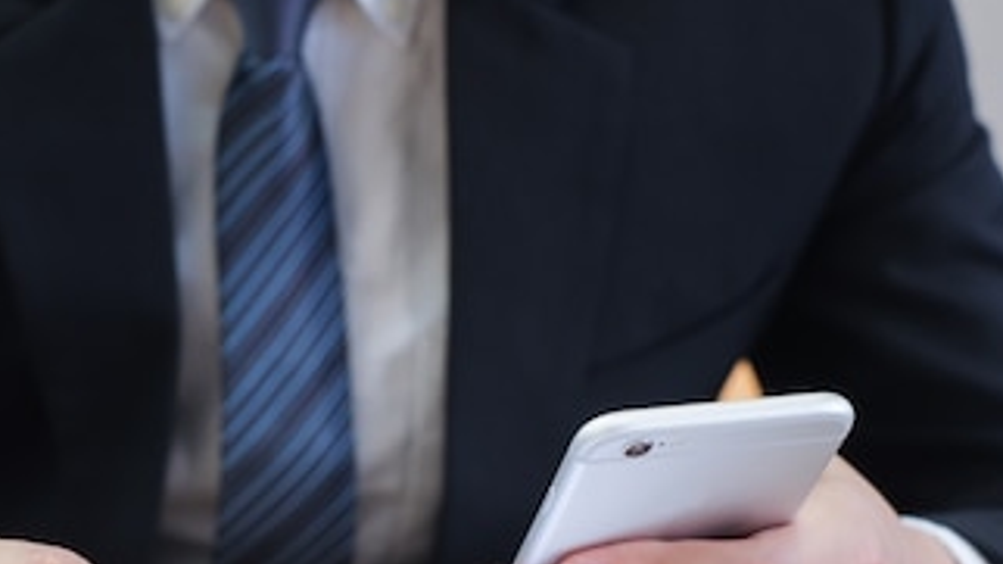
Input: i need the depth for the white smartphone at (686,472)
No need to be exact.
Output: Approx. 0.84 m
